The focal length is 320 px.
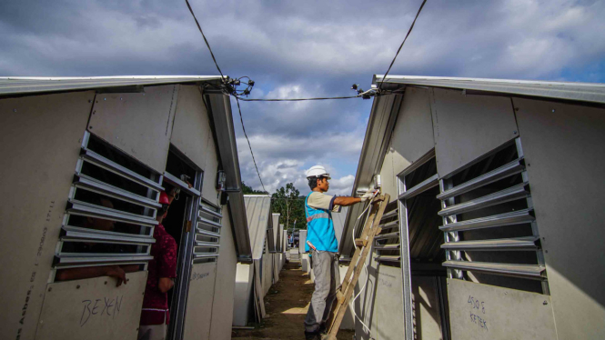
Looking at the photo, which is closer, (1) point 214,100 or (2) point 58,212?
(2) point 58,212

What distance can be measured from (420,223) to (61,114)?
15.1 ft

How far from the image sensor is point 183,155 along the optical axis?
3781 mm

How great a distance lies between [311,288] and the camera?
48.6 ft

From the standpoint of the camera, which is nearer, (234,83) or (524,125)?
(524,125)

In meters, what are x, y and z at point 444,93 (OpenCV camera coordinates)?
(1.37, -0.74, 3.11)

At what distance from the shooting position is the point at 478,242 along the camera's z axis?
2494mm

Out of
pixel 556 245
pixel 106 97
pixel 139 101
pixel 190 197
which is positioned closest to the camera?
pixel 556 245

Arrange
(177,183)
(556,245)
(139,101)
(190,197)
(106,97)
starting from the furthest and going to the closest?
(190,197) → (177,183) → (139,101) → (106,97) → (556,245)

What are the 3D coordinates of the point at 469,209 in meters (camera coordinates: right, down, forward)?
(1.37, 0.32, 2.65)

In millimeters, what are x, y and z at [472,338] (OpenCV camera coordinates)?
(1314, 1303, 2494)

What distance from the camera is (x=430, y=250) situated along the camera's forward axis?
17.5ft

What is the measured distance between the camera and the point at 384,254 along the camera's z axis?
17.1 feet

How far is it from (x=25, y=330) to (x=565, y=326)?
285 cm

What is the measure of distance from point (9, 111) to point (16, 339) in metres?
1.17

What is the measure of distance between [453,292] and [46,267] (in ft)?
9.74

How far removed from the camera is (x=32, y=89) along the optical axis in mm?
1553

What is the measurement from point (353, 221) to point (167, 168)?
3.39 m

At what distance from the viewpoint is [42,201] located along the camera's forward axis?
5.99 feet

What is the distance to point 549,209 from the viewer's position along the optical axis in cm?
183

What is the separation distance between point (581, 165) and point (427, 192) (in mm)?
2840

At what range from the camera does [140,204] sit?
2850 millimetres

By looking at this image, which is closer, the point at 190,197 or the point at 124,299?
the point at 124,299
